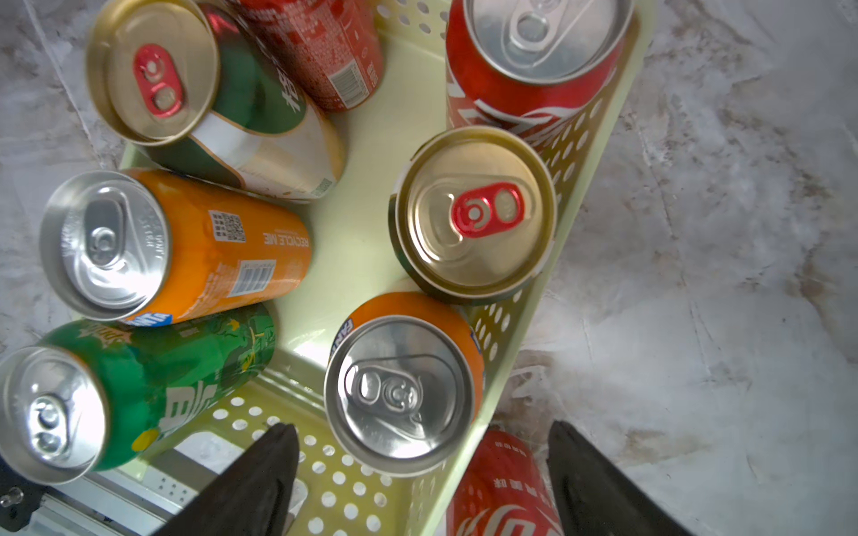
Q1. To put the orange can seen at (162, 248) on the opposite side of the red can seen at (320, 36) in the camera's view, should it be moved left or right?
(A) left
(B) right
A1. B

Q2. Which gripper side, right or left, should face away from the dark green can seen at (108, 386) for a sideways push, as the camera sees it?
(A) right
(B) left
A2. A

Q3. Reading the objects left to right like words in a sentence, does the red can seen at (320, 36) come after or before the dark green can seen at (108, 386)?
(A) before
(B) after
A3. B

